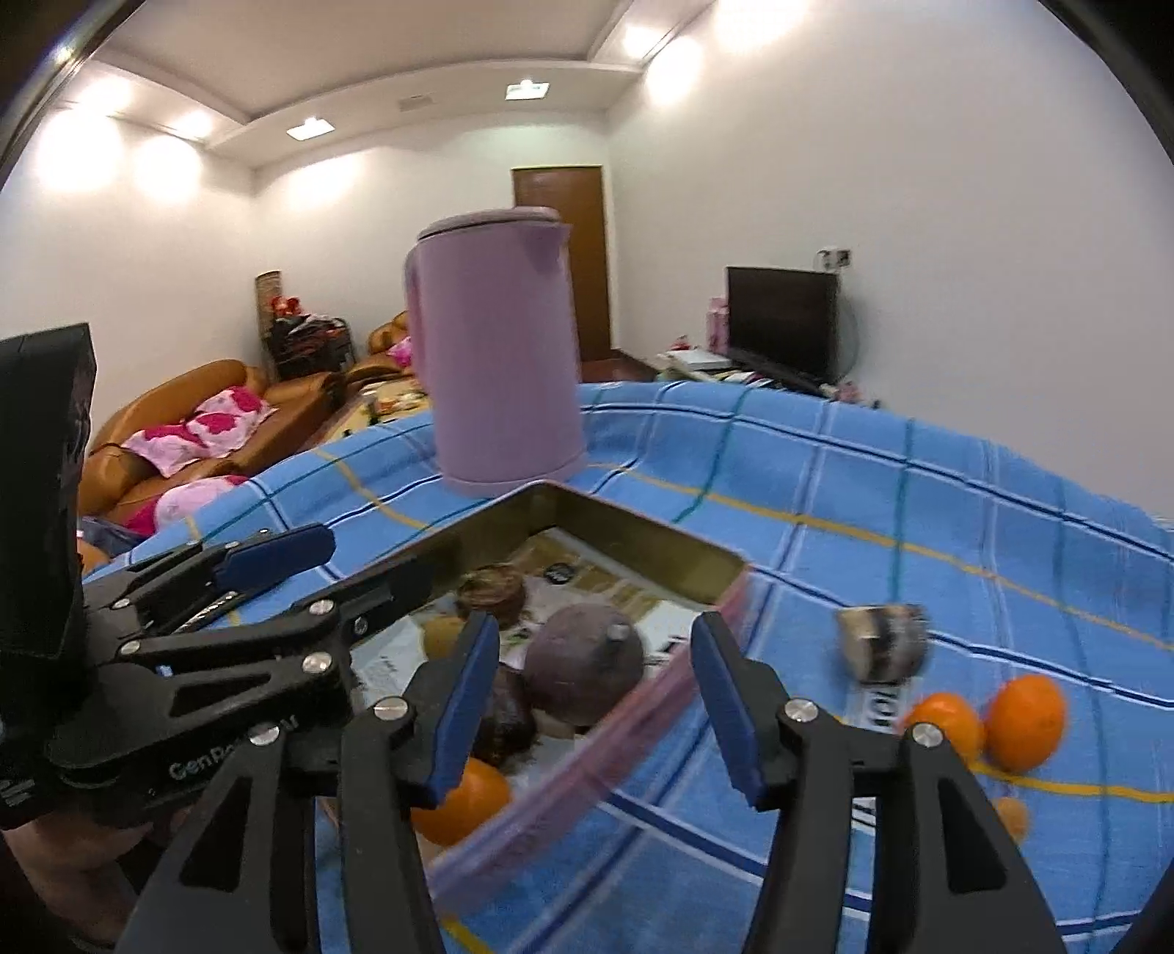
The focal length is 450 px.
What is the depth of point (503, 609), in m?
0.226
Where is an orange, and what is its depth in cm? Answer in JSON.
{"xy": [483, 793], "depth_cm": 12.2}
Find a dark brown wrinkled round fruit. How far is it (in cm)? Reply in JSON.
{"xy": [495, 588], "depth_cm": 22.9}
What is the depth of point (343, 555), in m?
0.291
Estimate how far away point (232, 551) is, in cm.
13.5
